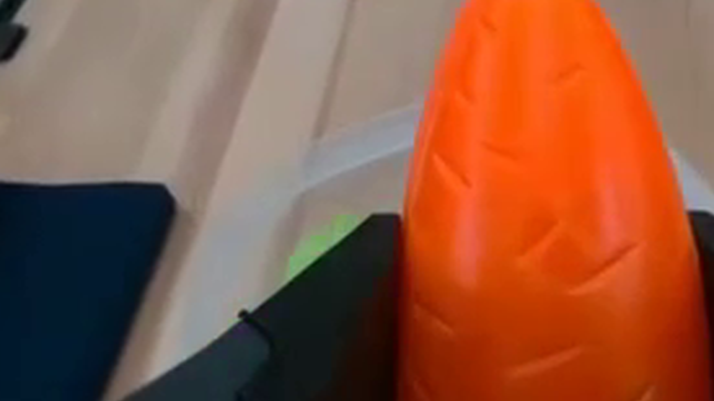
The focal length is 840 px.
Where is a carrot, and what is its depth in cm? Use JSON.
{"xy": [554, 389], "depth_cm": 8.3}
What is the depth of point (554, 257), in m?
0.09
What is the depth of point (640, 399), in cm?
8.3
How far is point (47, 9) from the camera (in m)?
0.50
